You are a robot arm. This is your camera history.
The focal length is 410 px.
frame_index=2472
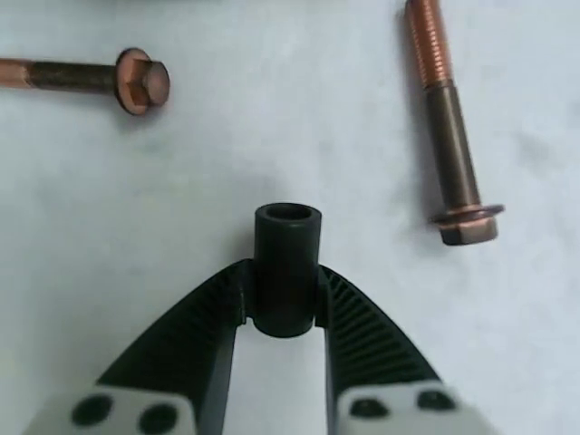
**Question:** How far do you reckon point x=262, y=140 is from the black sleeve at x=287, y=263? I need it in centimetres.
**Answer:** 4.6cm

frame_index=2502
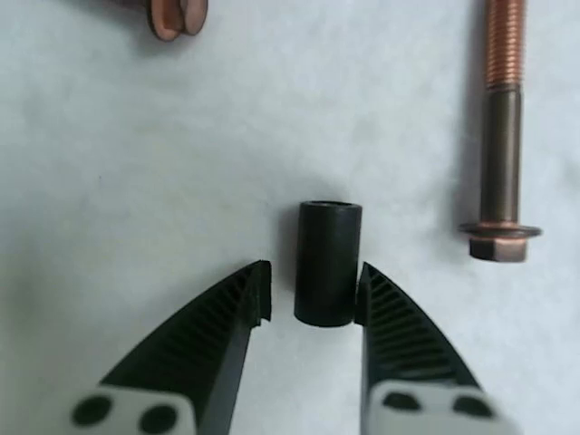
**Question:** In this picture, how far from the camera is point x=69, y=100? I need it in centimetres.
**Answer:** 12.6cm

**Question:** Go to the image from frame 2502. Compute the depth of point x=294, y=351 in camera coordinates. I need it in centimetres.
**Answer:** 13.3cm

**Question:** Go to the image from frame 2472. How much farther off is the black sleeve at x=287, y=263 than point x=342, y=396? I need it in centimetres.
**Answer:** 3.8cm

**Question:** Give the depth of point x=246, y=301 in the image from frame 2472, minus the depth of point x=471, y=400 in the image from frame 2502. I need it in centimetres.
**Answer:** 4.7cm

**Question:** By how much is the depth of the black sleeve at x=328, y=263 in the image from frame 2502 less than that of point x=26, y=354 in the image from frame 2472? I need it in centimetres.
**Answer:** 4.5cm

